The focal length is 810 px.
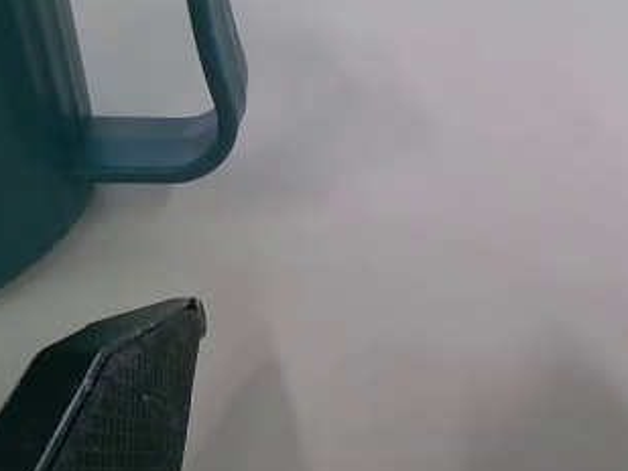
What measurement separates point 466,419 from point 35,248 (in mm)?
74

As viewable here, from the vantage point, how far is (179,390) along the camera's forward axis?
0.295 ft

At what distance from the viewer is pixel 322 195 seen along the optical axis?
15.0 cm

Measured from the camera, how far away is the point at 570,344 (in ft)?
0.403

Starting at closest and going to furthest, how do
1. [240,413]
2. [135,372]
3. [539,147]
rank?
1. [135,372]
2. [240,413]
3. [539,147]

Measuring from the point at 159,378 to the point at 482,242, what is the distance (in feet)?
0.239

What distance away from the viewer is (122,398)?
0.247 ft

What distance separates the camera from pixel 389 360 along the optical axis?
0.122 meters

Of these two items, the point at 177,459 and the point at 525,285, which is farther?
the point at 525,285

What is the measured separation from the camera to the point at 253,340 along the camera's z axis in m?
0.125

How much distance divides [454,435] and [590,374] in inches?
0.94

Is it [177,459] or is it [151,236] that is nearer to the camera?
[177,459]

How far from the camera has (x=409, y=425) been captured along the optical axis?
0.114 m

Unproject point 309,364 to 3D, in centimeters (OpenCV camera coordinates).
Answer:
(0.0, 2.0, 12.2)

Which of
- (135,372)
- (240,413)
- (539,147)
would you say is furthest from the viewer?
(539,147)

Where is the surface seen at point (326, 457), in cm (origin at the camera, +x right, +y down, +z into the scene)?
(0.2, 3.1, 11.1)

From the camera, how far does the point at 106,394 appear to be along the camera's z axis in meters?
0.072

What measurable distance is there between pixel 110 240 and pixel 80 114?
0.022m

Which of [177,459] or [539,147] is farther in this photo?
[539,147]

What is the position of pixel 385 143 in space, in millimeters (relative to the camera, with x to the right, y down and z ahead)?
(14, -18, 162)

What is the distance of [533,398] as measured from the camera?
11.6 centimetres

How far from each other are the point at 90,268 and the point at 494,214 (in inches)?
2.81
